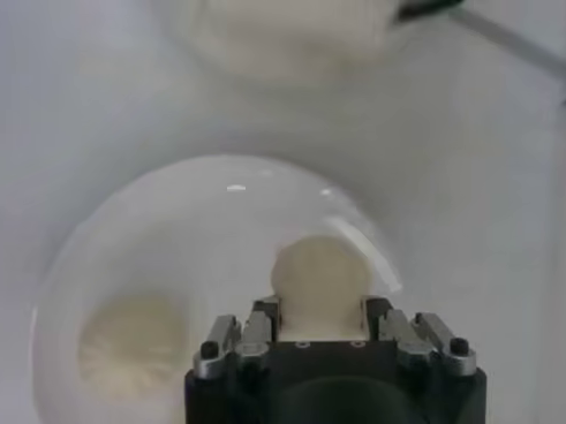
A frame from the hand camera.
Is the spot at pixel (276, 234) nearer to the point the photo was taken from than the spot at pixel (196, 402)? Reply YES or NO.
NO
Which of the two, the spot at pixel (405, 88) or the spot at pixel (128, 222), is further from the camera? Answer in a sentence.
Between the spot at pixel (405, 88) and the spot at pixel (128, 222), the one lying at greater depth is the spot at pixel (405, 88).
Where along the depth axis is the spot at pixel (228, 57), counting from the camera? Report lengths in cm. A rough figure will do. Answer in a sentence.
As far as I can tell, the spot at pixel (228, 57) is 34 cm from the camera.
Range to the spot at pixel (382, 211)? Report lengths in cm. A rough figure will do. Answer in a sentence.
Measured from the camera, the spot at pixel (382, 211) is 37 cm away.
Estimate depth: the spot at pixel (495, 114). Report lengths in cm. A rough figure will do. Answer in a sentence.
The spot at pixel (495, 114) has a depth from the camera of 39 cm.
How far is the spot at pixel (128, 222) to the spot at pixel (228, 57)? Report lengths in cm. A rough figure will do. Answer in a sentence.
Measured in 3D, the distance from the spot at pixel (128, 222) to the spot at pixel (228, 57) is 17 cm.
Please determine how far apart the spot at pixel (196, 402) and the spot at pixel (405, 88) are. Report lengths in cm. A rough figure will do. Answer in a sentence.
The straight-line distance between the spot at pixel (196, 402) and the spot at pixel (405, 88) is 34 cm.
